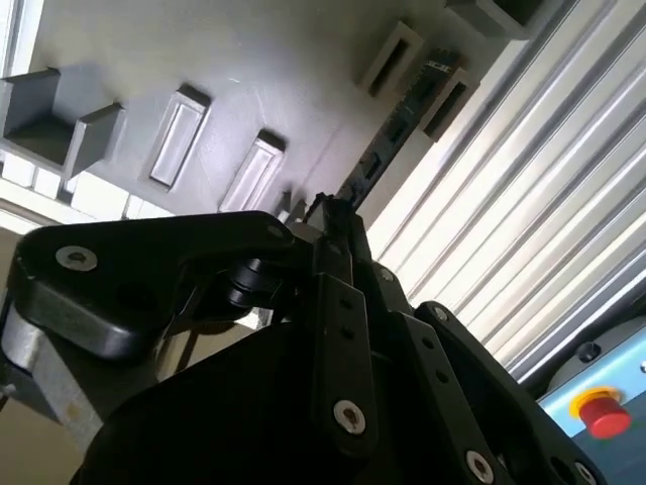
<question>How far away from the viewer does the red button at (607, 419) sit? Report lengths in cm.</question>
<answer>27.5 cm.</answer>
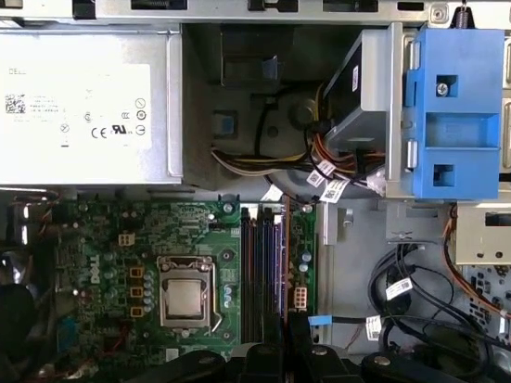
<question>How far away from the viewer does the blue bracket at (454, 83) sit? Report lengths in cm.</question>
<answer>17.9 cm.</answer>
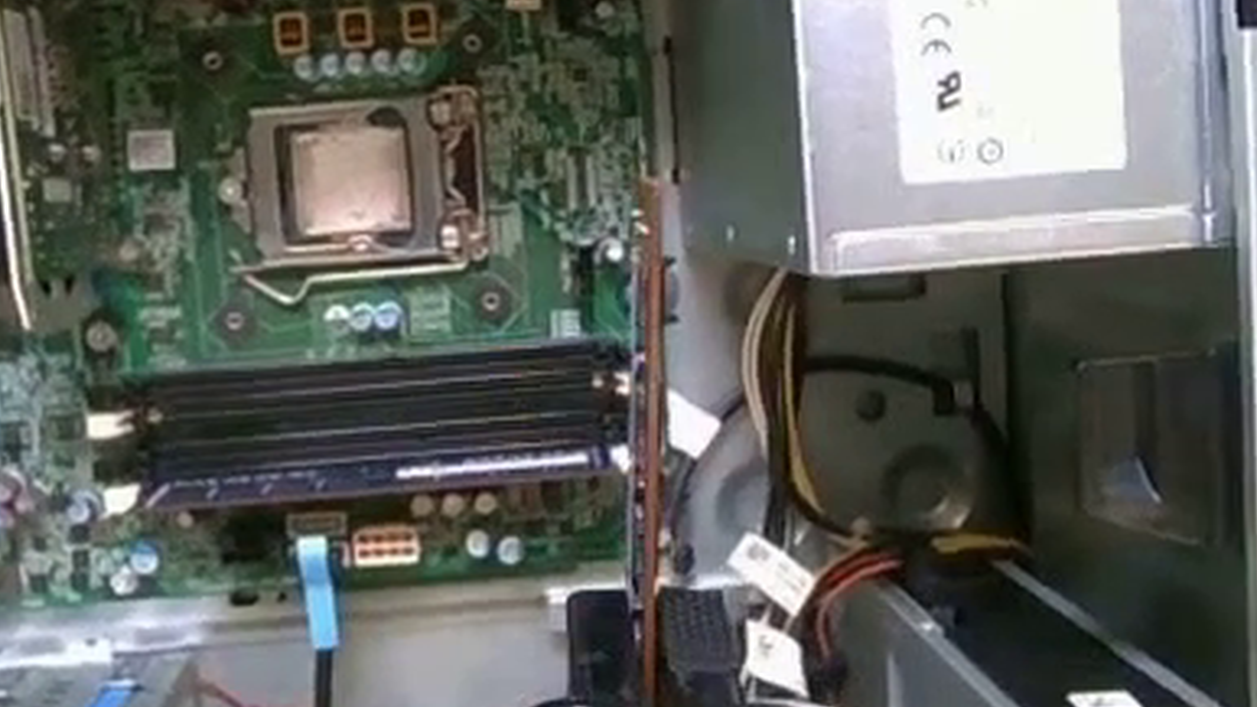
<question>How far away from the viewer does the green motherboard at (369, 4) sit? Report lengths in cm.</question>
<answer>37.2 cm.</answer>
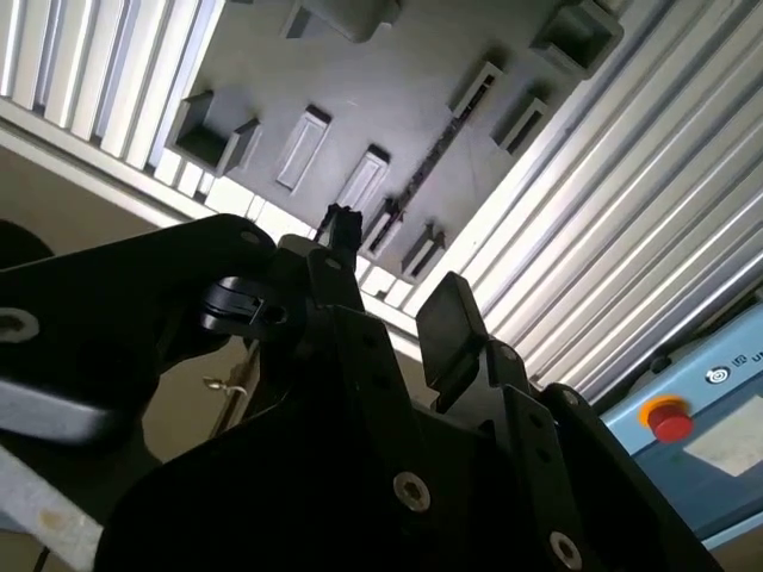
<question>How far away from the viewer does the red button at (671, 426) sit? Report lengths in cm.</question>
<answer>35.3 cm.</answer>
